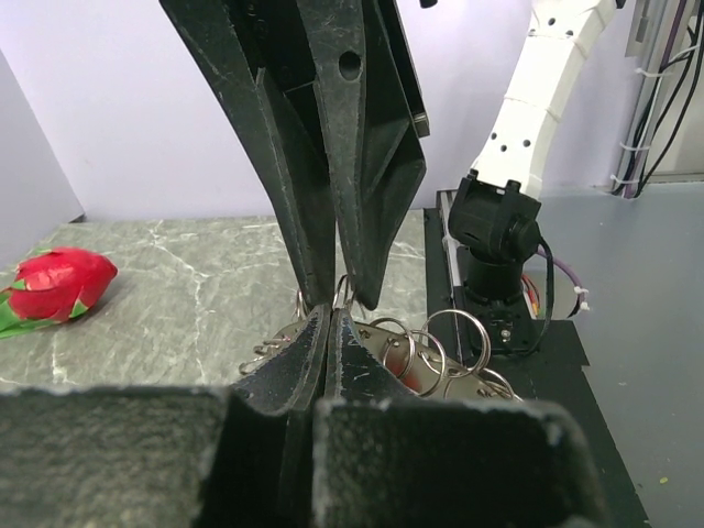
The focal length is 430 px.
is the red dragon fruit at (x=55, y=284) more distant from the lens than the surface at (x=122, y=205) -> Nope
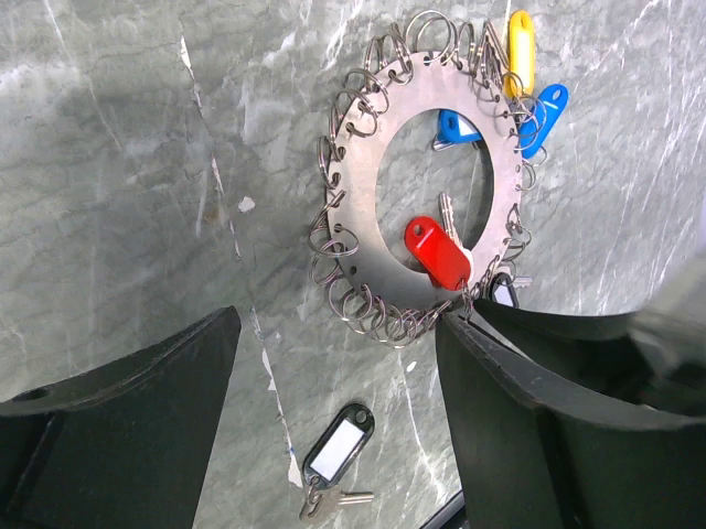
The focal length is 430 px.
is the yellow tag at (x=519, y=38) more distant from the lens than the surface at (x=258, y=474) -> Yep
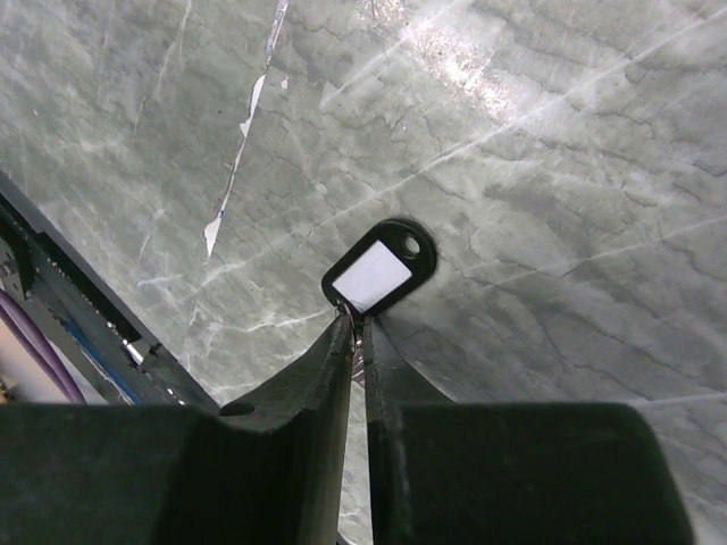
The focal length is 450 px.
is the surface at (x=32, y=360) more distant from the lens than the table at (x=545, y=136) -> Yep
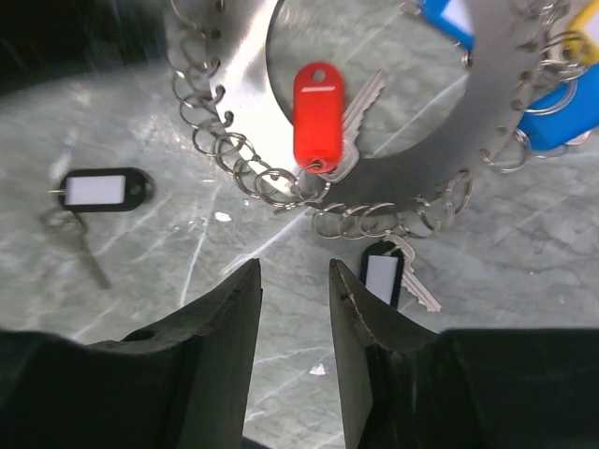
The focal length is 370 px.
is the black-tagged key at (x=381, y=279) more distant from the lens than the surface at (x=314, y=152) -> Yep
